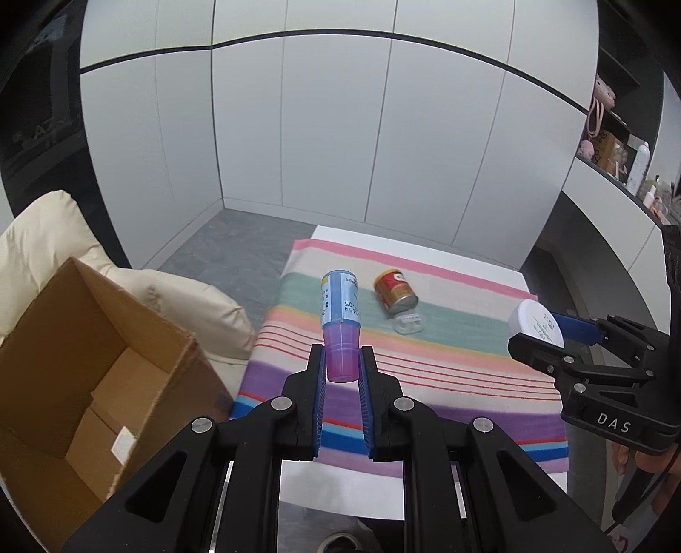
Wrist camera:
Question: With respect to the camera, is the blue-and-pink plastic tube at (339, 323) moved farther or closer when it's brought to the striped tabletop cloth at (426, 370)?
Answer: farther

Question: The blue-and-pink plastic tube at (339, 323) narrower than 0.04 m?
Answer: yep

